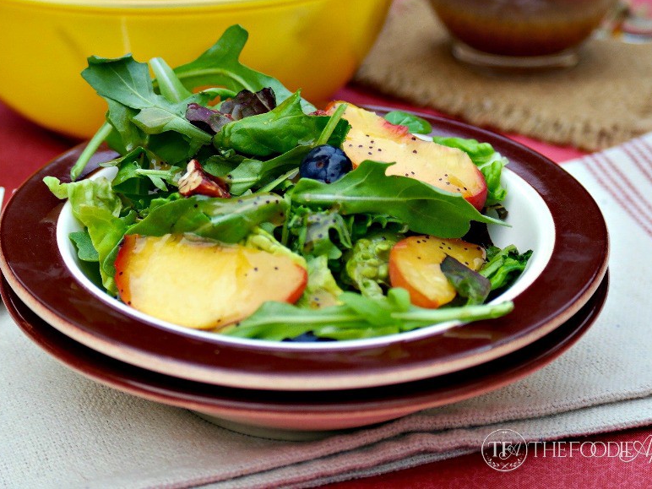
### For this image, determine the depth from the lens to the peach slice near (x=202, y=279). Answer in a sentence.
The camera sees the peach slice near (x=202, y=279) at a depth of 15.5 inches.

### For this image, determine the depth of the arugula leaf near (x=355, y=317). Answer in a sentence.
The camera sees the arugula leaf near (x=355, y=317) at a depth of 14.9 inches.

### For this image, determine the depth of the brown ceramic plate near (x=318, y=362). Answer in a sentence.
The camera sees the brown ceramic plate near (x=318, y=362) at a depth of 13.9 inches.

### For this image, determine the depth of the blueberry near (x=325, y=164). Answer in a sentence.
The camera sees the blueberry near (x=325, y=164) at a depth of 16.8 inches.

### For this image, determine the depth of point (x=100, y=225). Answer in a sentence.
The camera sees point (x=100, y=225) at a depth of 16.8 inches.

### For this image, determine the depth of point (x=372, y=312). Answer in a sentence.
The camera sees point (x=372, y=312) at a depth of 14.8 inches.

